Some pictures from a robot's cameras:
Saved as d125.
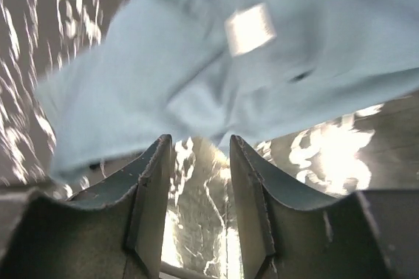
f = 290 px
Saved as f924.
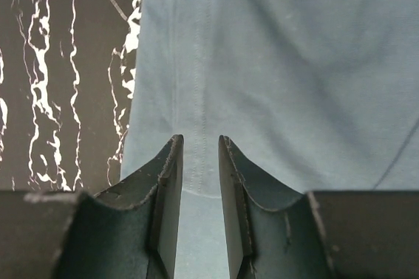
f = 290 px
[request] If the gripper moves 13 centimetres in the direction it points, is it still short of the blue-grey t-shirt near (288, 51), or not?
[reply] no
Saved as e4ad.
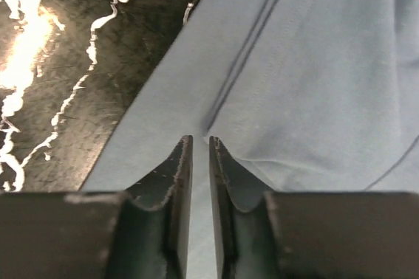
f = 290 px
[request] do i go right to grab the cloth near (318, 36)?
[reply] yes
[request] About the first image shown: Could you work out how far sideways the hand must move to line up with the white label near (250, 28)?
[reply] It's 4.4 centimetres right.
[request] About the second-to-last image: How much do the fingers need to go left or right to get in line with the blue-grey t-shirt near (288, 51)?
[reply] Estimate: 5.5 centimetres right.
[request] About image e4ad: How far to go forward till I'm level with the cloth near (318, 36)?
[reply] 6.1 centimetres from the fingertips.
